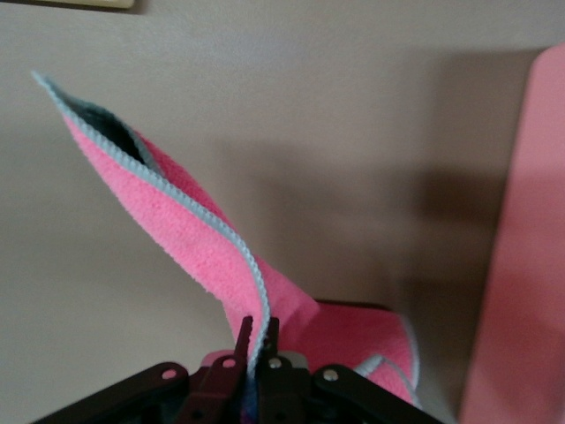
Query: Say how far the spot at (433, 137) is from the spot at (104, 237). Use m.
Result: 0.246 metres
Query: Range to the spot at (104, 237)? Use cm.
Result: 25.8 centimetres
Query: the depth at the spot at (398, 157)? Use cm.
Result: 22.7 centimetres
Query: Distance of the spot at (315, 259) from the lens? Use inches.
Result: 9.9 inches
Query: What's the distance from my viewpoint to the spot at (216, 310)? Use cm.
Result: 27.0 centimetres
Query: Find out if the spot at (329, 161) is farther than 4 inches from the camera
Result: Yes
